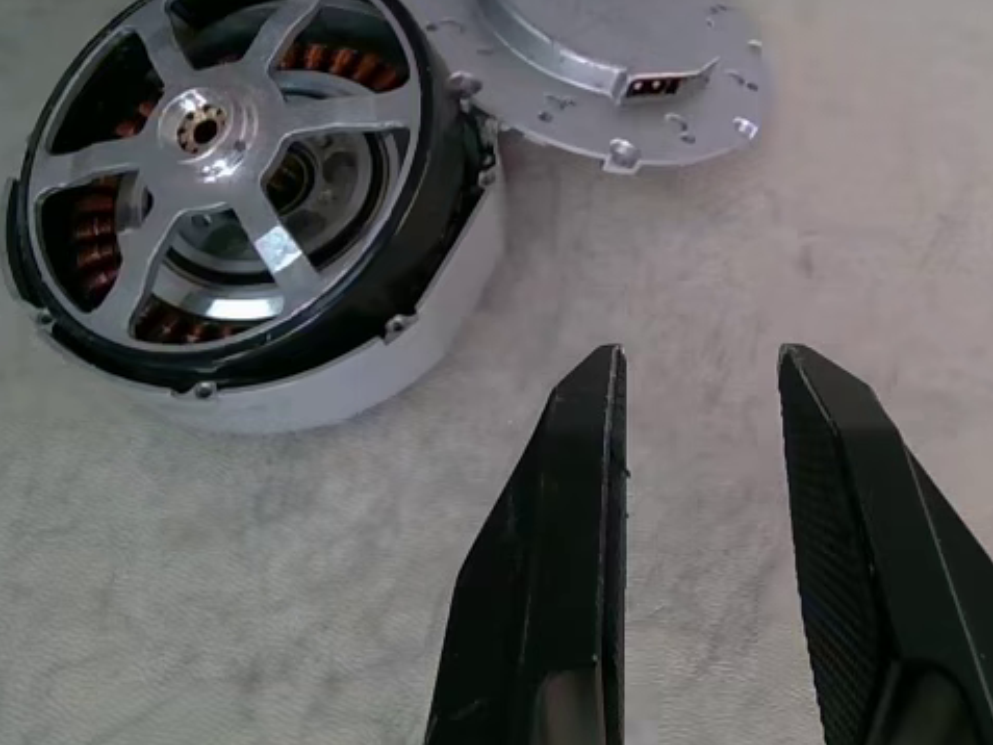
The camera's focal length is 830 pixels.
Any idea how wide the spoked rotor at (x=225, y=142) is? The spoked rotor at (x=225, y=142): about 7.9 centimeters.
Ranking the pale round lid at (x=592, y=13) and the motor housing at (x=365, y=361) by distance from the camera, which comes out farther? The pale round lid.
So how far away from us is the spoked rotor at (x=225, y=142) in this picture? Approximately 13.9 centimeters.
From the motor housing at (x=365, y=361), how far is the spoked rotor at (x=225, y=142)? Straight line: 4.4 centimeters.
